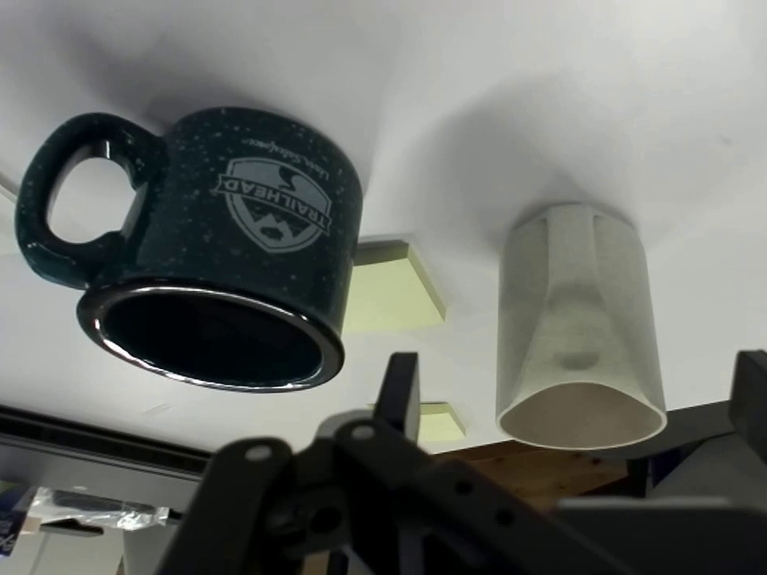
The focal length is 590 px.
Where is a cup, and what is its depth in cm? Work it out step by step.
Pixel: (581, 396)
Endpoints: (582, 205), (582, 449)
Size in the image = 449 - 205 = 244 px
Physical size ≈ 12.9 cm
Distance from the camera = focal length * physical size / size in the image = 590 * 12.9 / 244 = 31.2 cm
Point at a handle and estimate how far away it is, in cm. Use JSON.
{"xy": [94, 134], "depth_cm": 23.1}
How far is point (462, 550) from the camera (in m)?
0.08
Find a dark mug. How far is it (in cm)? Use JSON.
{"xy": [215, 280], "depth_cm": 20.3}
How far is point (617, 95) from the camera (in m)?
0.23
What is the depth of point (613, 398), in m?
0.30
